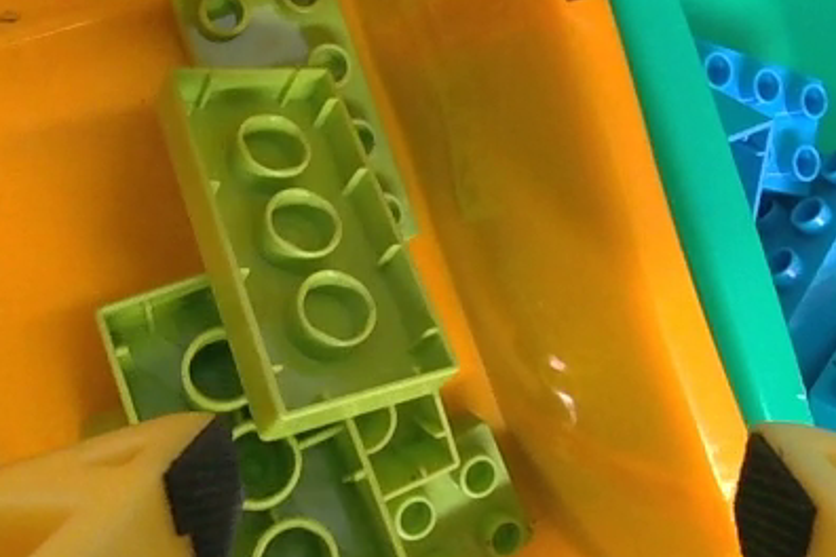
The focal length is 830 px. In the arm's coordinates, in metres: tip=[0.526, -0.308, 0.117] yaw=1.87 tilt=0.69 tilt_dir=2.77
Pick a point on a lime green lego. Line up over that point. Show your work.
Lime green lego: pixel (336, 338)
Where the gripper would land: (360, 387)
Gap right in the image ≈ -0.004 m
Gap up in the image ≈ 0.008 m
Image right, in the arm's axes = (cos(yaw), sin(yaw)) = (cos(1.87), sin(1.87)) = (-0.295, 0.956)
Image up, in the arm's axes = (-sin(yaw), cos(yaw)) = (-0.956, -0.295)
Move = gap right × image right + gap up × image up = -0.004 × (-0.295, 0.956) + 0.008 × (-0.956, -0.295) = (-0.006, -0.006) m
Target = tip + move = (0.526, -0.308) + (-0.006, -0.006) = (0.520, -0.314) m
Distance to move = √((-0.006)² + (-0.006)²) = 0.008 m
Lined up before the move (within 0.02 m)? 0.008 < 0.02, so yes
